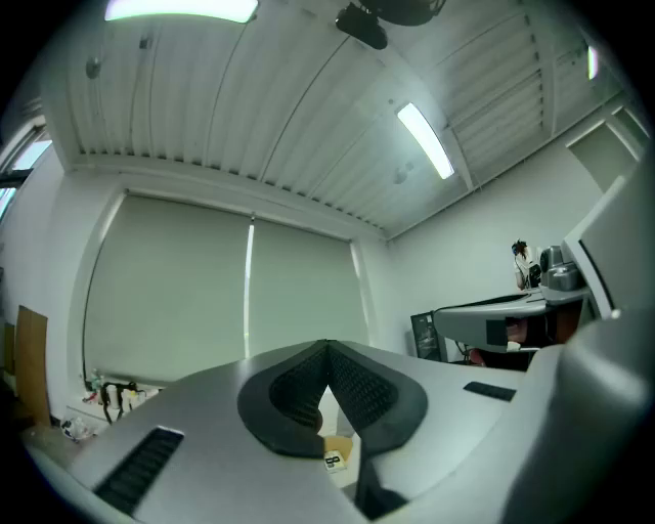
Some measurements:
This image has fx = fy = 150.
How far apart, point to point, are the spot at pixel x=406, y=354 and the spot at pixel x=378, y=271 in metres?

1.63

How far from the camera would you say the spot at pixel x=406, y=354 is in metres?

2.37

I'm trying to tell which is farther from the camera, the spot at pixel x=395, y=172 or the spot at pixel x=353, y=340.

spot at pixel x=353, y=340

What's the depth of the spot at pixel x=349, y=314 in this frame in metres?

2.21

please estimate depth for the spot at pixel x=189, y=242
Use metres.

1.34

